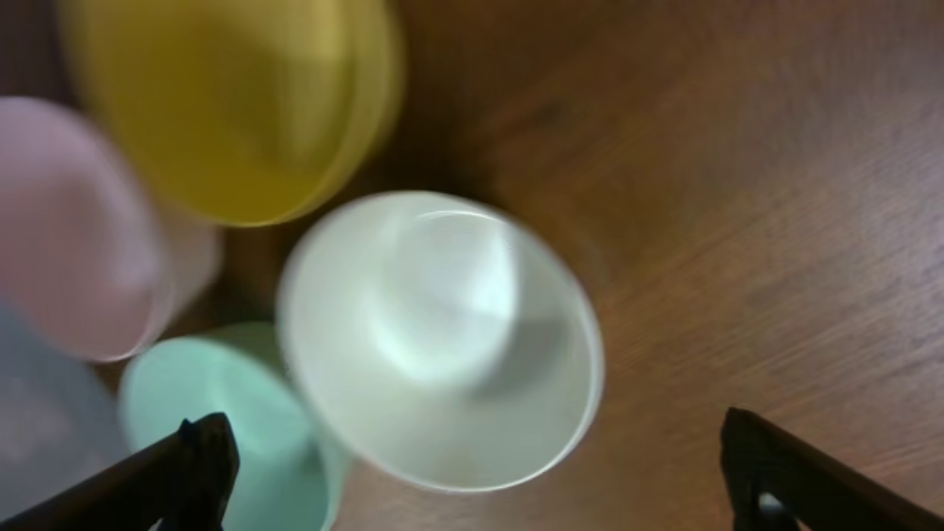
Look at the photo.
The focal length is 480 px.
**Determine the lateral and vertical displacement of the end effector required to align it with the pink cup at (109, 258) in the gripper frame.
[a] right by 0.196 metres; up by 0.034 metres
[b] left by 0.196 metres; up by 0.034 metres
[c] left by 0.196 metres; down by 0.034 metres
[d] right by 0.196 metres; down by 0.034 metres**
c

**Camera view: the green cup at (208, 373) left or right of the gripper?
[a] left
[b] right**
a

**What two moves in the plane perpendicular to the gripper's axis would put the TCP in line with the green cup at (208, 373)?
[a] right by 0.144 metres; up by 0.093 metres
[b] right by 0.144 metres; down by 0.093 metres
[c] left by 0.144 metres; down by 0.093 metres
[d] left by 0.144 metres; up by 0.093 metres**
c

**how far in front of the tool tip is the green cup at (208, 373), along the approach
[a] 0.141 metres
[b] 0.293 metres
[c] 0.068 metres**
a

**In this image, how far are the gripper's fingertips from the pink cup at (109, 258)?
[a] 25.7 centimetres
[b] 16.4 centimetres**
a

